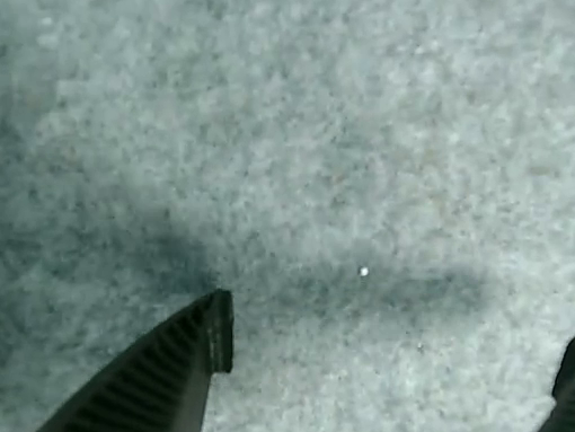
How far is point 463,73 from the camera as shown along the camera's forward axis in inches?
4.80

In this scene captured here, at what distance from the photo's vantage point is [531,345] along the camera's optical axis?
0.134 m

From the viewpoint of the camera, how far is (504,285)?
13.1 centimetres

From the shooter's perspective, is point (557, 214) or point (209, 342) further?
point (557, 214)

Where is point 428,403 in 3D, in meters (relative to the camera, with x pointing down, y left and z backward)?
(0.048, -0.036, -0.133)

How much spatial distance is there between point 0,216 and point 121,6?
0.056 metres

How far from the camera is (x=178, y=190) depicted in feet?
0.395

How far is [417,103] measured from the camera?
0.400 feet

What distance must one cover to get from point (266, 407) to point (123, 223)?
0.058m

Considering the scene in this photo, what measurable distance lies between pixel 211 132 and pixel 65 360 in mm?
66

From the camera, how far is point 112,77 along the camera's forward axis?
4.53 inches

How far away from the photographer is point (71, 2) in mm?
112

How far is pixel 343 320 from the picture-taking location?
5.06 inches

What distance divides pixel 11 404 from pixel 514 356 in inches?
4.98

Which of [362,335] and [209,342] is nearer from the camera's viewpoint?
[209,342]

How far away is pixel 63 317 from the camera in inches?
4.82

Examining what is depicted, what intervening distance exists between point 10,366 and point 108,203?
0.046m

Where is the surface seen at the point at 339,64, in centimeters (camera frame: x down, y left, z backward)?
(-3.5, -1.2, -11.9)

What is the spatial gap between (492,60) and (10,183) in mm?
117

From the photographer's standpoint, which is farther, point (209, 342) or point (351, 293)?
point (351, 293)

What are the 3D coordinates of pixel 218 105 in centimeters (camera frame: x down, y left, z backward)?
(-2.6, 1.6, -11.8)
